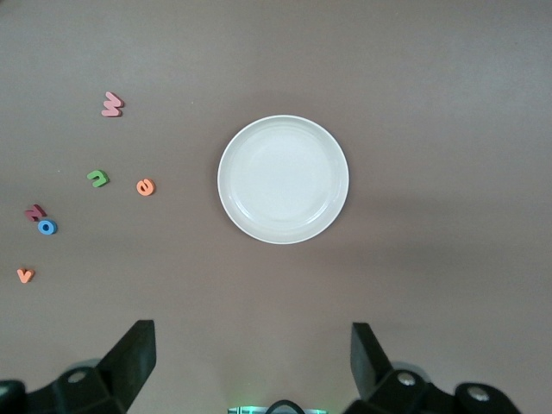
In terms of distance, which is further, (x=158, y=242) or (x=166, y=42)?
(x=158, y=242)

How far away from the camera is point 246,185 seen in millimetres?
526

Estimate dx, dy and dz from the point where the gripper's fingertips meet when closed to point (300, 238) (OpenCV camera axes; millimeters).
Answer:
(47, -12, 371)

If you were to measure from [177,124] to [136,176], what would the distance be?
0.106 metres

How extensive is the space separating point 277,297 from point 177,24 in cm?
45.6

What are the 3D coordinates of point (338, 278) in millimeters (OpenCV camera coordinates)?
(104, 120, 573)

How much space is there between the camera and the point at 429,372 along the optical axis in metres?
0.624

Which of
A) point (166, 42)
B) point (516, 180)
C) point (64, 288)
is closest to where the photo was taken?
point (166, 42)

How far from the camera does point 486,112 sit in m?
0.504

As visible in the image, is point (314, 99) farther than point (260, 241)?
No

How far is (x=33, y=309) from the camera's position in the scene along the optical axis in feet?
1.933

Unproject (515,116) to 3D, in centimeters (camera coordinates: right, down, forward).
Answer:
(36.3, -14.0, 50.6)

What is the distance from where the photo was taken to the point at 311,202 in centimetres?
53.4

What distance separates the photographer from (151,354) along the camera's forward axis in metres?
0.146

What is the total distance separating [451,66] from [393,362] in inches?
20.30

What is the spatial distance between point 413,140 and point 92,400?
0.519 metres

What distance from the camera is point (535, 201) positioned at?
1.770 ft

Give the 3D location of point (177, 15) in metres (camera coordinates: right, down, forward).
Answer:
(-0.142, -0.273, 0.467)

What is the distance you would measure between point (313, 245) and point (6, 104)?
1.702ft

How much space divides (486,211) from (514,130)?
0.132 m

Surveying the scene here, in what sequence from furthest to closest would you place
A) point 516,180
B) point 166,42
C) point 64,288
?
point 64,288 → point 516,180 → point 166,42

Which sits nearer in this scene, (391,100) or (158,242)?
(391,100)

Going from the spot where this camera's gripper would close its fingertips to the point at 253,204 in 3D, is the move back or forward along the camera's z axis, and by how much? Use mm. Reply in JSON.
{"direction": "forward", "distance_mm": 371}

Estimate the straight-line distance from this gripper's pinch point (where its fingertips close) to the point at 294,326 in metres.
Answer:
0.463

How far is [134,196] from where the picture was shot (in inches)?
21.07

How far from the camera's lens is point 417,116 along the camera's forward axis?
50.5cm

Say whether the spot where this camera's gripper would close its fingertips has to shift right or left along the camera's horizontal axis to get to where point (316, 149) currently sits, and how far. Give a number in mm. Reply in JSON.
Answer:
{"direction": "right", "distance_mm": 69}
